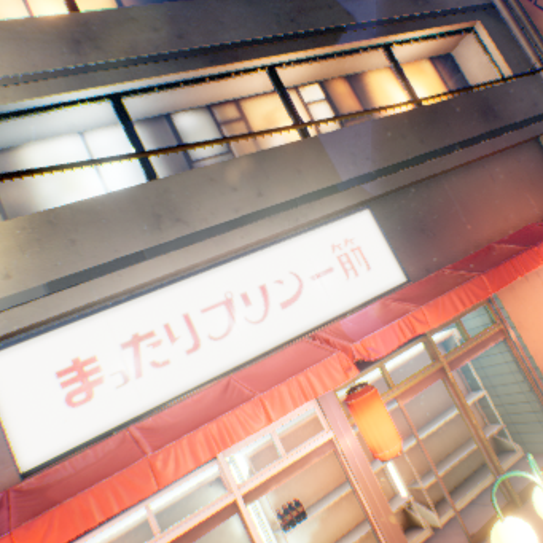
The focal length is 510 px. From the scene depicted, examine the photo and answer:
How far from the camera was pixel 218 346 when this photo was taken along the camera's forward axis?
7210 millimetres

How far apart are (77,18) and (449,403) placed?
9.43m

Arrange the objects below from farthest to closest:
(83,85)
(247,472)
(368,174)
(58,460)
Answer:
(368,174)
(247,472)
(83,85)
(58,460)

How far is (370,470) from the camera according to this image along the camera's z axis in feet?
23.7

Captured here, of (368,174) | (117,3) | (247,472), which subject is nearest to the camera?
(247,472)

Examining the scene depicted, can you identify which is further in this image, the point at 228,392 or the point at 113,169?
the point at 113,169

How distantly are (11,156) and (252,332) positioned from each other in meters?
4.53

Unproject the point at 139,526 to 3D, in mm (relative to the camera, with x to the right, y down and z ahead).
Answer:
(-1886, 3672, 7745)

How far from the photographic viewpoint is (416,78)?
37.2 feet

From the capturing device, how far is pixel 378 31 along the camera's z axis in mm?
9920

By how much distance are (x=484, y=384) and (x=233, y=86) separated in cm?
745

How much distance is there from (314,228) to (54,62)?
4.57 metres

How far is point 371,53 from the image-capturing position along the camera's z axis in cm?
1030

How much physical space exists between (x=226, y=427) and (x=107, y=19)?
644cm

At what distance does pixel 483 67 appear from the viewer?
37.5ft

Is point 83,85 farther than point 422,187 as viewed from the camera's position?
No

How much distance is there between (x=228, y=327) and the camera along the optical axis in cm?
734

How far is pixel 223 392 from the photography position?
647cm

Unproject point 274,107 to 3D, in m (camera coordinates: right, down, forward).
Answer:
(0.08, -3.21, 9.79)

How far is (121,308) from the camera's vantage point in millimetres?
6959

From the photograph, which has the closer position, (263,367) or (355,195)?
(263,367)

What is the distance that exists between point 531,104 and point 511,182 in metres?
2.09

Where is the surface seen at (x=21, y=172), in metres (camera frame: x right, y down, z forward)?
(-1.30, -0.53, 2.74)
